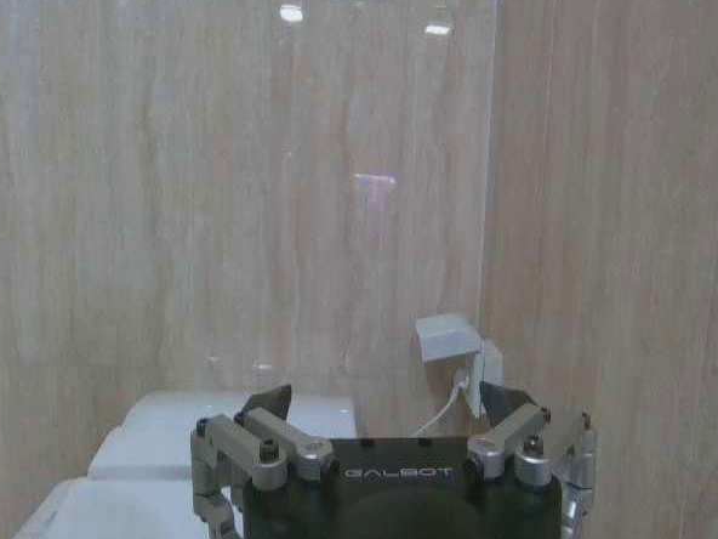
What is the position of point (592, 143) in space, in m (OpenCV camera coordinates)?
(0.302, -0.122, 0.495)

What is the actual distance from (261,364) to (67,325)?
418 mm

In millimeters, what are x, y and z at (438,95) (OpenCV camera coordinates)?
(172, -281, 843)

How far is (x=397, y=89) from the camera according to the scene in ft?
2.747

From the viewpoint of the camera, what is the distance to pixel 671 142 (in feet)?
1.220

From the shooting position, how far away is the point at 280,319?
86.7 cm

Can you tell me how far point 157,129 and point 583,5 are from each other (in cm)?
79.0

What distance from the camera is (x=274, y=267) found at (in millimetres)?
856

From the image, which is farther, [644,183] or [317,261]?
[317,261]

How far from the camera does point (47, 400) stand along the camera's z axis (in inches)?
34.29

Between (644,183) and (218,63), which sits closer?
(644,183)

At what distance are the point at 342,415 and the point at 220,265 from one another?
0.364m

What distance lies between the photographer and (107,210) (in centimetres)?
84.1

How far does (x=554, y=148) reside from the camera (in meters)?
0.589

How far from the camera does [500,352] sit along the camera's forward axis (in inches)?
29.62

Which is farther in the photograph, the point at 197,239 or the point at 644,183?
the point at 197,239

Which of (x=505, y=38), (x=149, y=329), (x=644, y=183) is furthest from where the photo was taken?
(x=149, y=329)

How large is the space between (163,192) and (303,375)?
418 millimetres

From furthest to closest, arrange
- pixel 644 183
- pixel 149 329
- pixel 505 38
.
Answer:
pixel 149 329
pixel 505 38
pixel 644 183

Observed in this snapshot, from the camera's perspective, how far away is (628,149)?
1.411 feet

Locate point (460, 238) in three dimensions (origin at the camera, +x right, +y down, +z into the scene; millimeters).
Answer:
(225, -51, 862)

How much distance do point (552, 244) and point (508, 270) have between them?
0.151m

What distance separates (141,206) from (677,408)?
3.023 ft
